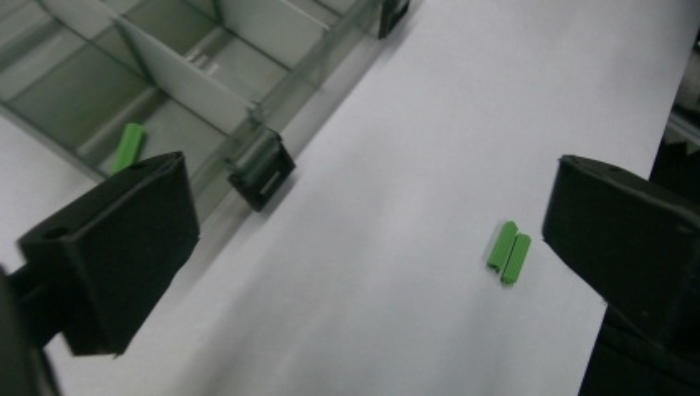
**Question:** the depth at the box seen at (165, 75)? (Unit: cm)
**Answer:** 15.0 centimeters

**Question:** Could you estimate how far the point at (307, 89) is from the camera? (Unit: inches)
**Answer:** 6.3 inches

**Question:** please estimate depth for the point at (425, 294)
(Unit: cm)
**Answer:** 15.7 centimeters

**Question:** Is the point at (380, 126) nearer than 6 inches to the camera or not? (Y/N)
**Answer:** N

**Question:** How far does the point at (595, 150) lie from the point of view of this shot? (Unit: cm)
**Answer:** 20.0 centimeters

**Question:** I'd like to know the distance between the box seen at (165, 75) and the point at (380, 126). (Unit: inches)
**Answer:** 3.9 inches

